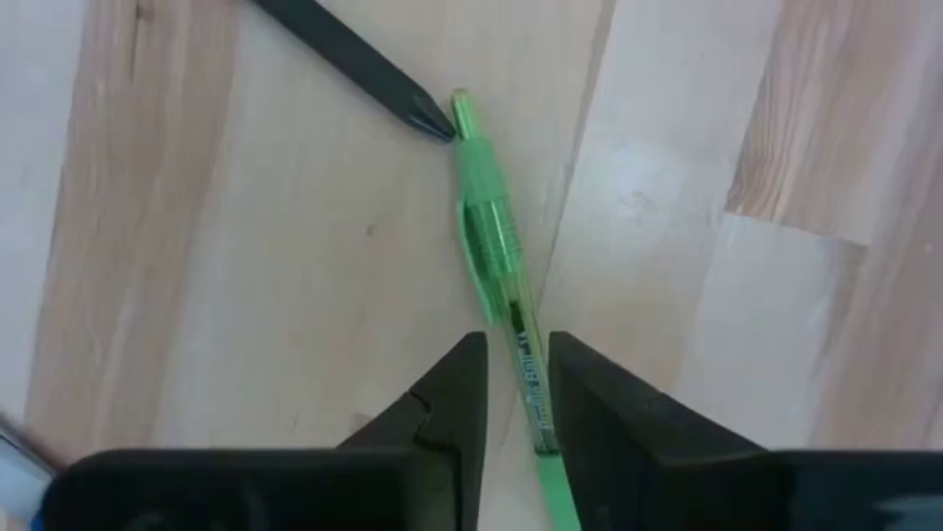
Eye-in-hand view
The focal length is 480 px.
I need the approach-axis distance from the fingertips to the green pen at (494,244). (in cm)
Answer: 2.5 centimetres.
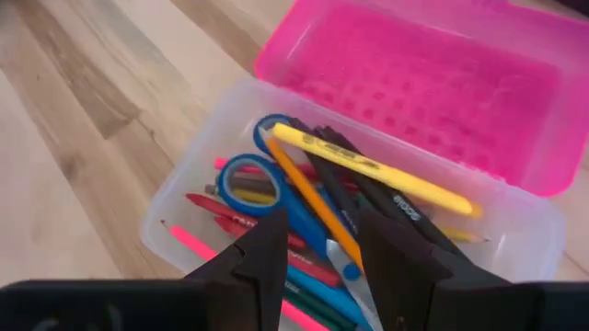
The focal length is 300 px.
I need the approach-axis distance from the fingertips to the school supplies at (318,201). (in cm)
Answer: 6.7 centimetres.
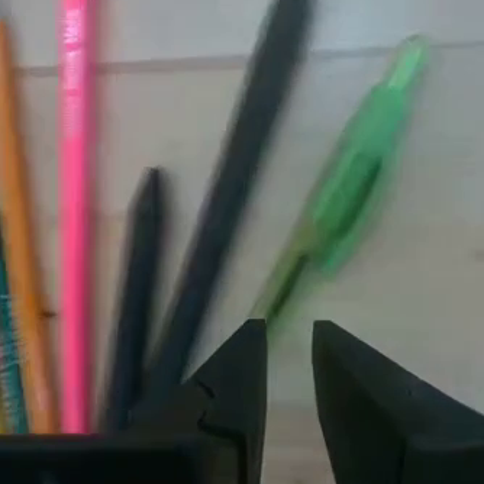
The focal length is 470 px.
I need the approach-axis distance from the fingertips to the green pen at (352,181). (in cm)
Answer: 1.6 centimetres.
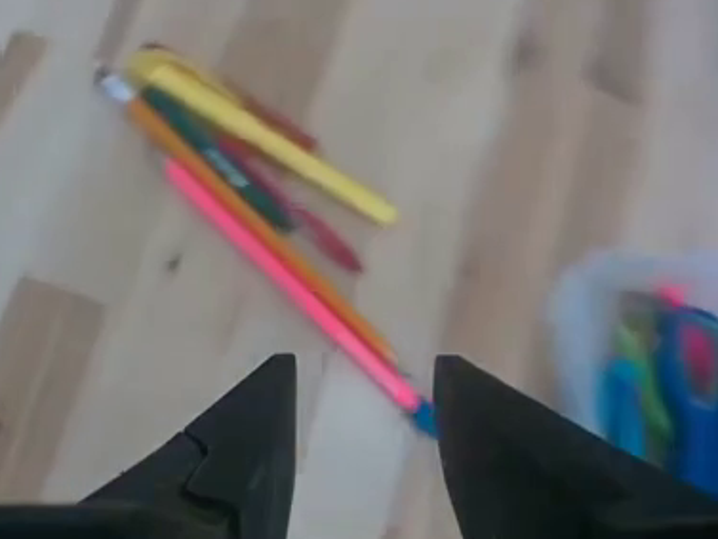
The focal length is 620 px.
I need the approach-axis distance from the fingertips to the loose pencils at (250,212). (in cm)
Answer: 16.7 centimetres.
